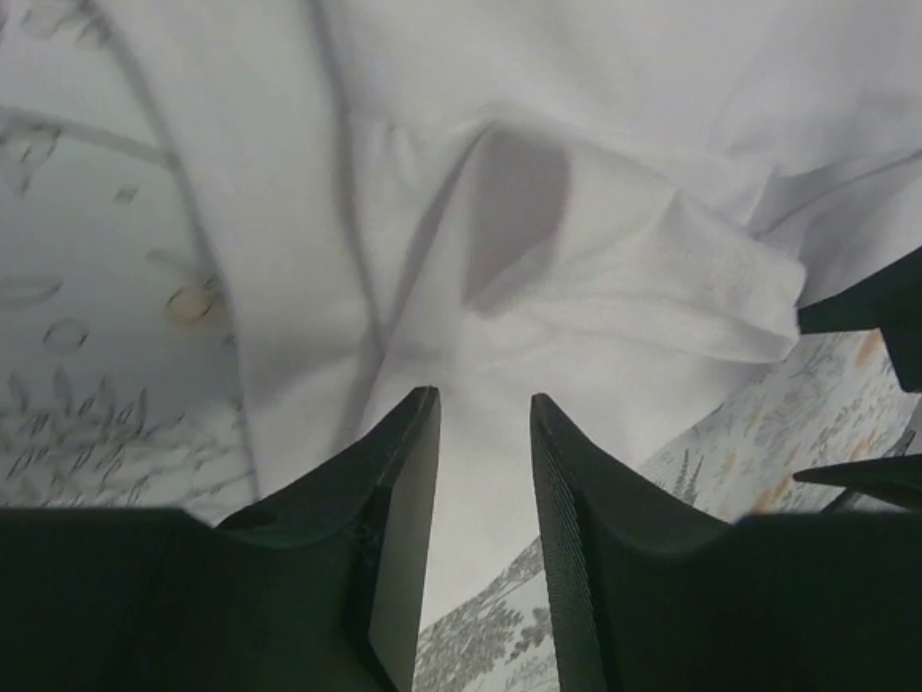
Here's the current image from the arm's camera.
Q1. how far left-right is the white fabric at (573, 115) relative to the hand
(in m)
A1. right by 0.026 metres

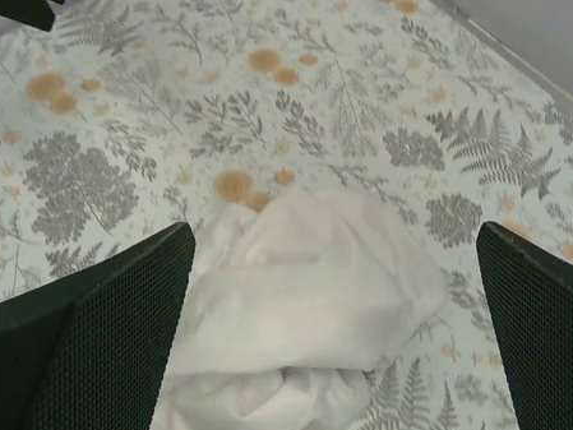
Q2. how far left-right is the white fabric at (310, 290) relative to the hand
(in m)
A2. left by 0.022 metres

